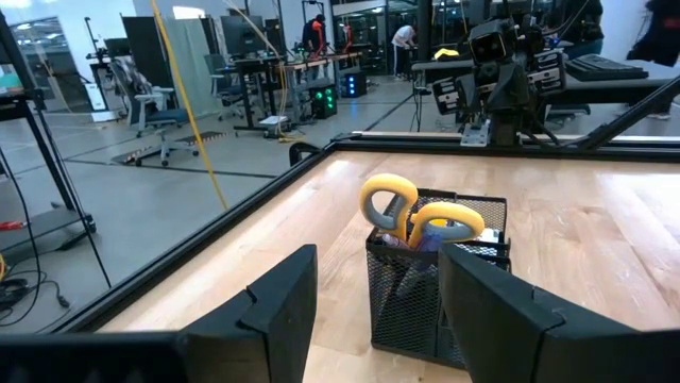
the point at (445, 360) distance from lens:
0.8 ft.
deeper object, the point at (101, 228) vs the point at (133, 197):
The point at (133, 197).
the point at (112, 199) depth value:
9.7 ft.
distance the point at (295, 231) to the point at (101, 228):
8.6 ft.
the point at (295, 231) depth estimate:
1.6 ft.
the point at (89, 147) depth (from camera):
15.0 ft.
